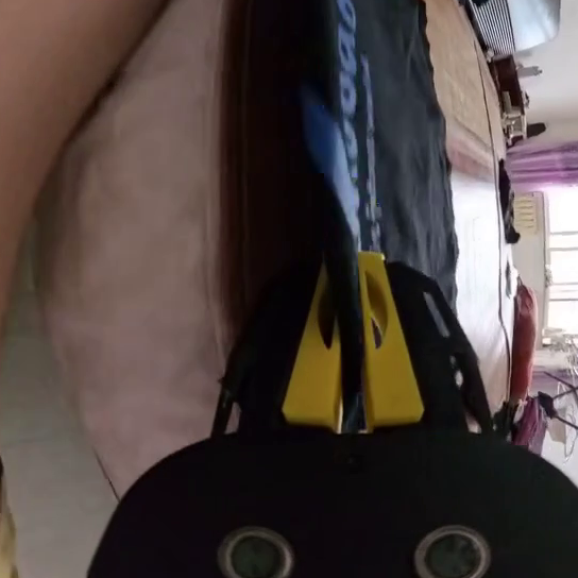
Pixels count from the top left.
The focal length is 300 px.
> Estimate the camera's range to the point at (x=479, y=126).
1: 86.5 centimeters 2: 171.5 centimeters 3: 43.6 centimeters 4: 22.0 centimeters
1
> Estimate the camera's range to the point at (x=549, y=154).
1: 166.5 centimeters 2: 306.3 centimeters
2
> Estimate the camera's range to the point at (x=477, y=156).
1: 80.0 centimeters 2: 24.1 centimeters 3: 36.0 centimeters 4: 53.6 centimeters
1
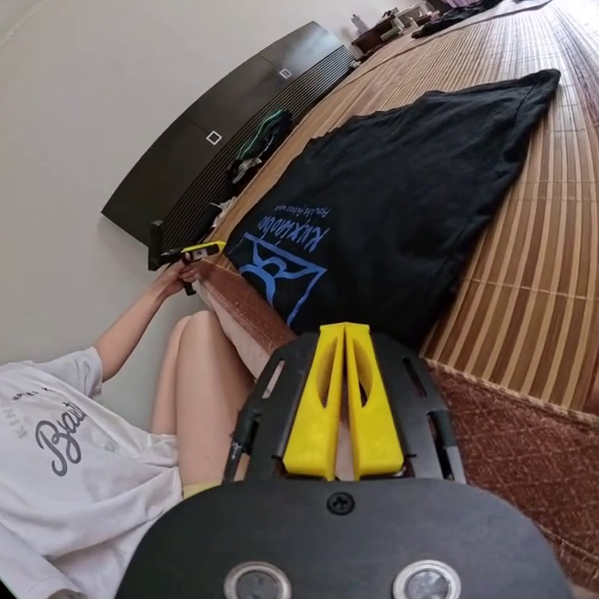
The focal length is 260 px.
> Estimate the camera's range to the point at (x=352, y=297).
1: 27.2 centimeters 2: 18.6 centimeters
1
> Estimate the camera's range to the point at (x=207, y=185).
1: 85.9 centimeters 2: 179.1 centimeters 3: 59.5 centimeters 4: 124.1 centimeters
2
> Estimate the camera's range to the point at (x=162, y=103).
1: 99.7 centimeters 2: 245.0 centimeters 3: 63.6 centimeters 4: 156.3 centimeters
4
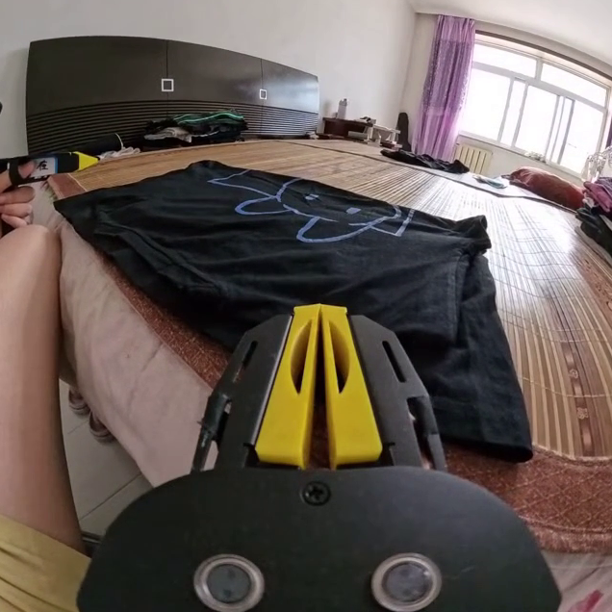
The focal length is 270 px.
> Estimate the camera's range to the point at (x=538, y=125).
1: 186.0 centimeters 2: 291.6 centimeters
2
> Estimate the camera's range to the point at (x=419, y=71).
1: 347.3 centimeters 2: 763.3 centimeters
1
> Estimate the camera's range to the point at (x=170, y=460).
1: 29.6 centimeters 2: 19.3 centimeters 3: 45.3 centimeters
2
